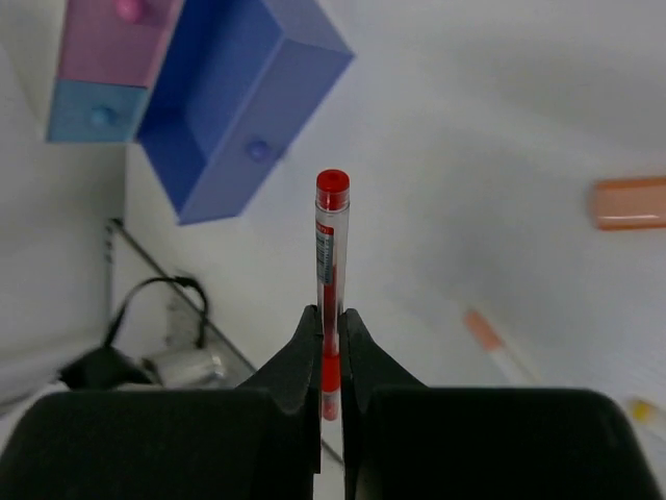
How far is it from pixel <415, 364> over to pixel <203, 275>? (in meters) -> 0.326
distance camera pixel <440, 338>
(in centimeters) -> 31.9
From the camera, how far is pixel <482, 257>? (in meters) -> 0.285
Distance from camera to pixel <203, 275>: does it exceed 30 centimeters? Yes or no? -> Yes.
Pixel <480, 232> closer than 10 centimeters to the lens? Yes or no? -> No.
